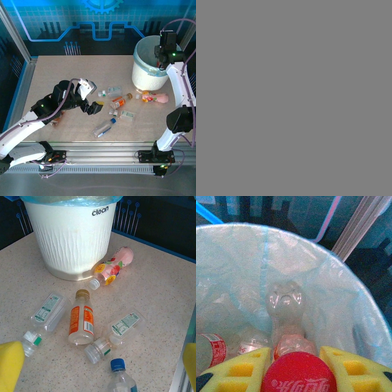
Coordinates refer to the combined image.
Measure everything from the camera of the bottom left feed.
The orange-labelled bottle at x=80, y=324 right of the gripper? no
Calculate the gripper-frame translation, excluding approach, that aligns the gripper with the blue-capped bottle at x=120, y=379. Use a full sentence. In the wrist camera view, aligning the jaws with the blue-capped bottle at x=120, y=379 takes a move of 1.5 inches right and 9.3 inches down.
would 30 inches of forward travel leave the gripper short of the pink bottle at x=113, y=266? no
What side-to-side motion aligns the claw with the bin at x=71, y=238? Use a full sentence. The left/right displacement of the bin at x=71, y=238 relative to the tool tip is 3.2 inches left.
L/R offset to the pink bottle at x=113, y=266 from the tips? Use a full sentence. Measured sideways from the fingers, the position of the pink bottle at x=113, y=266 is 1.3 inches right.
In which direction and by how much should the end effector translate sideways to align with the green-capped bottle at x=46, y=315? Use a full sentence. Measured left/right from the fingertips, the green-capped bottle at x=46, y=315 sits 5.2 inches left.
